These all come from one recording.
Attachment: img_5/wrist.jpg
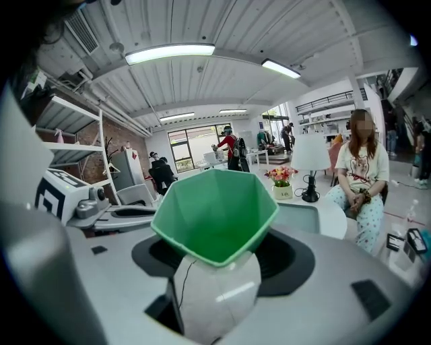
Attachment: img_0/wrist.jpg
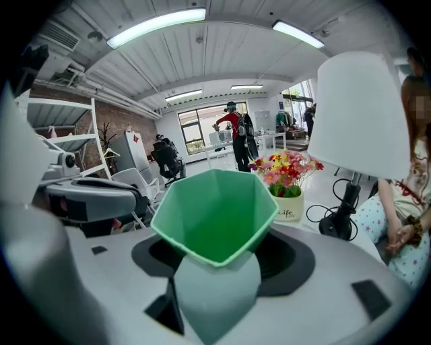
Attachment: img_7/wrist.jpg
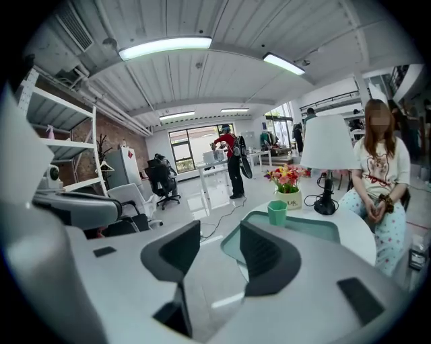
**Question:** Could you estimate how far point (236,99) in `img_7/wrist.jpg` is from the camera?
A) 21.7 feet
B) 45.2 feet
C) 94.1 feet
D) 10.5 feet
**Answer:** D)

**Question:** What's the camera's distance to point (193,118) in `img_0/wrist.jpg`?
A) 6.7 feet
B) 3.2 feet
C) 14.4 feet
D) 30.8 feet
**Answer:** C)

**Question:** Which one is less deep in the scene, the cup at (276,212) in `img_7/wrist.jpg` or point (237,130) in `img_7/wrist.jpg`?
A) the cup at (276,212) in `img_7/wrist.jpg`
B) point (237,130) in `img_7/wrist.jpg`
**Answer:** A)

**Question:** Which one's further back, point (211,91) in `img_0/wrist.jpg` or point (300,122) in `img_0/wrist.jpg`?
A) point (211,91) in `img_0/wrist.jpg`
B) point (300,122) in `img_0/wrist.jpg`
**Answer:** B)

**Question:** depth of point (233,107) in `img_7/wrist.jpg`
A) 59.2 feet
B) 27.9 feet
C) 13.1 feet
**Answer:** C)

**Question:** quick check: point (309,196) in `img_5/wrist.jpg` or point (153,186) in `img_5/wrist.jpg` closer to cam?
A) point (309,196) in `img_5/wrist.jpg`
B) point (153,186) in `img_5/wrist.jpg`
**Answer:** A)

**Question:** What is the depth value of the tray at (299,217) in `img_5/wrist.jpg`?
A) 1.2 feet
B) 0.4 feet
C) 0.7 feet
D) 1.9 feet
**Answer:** A)

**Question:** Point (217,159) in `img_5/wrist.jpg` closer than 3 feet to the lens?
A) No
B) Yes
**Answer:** A)

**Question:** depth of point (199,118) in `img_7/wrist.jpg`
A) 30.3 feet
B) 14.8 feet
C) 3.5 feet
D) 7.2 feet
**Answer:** B)

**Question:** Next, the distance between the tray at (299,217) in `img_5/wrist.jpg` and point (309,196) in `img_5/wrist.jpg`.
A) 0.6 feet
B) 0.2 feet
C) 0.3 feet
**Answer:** A)

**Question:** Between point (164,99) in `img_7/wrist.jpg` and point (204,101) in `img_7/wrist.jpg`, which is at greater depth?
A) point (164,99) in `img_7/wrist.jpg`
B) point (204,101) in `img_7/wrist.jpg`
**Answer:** B)

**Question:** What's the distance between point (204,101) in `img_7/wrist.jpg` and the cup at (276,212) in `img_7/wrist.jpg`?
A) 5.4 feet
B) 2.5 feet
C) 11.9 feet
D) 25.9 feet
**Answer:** C)

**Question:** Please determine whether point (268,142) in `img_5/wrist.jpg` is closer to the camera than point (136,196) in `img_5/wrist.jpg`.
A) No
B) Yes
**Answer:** A)

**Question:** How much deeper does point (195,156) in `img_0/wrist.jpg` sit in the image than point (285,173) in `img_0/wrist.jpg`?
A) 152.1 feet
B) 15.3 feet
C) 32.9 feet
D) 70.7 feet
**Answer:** B)

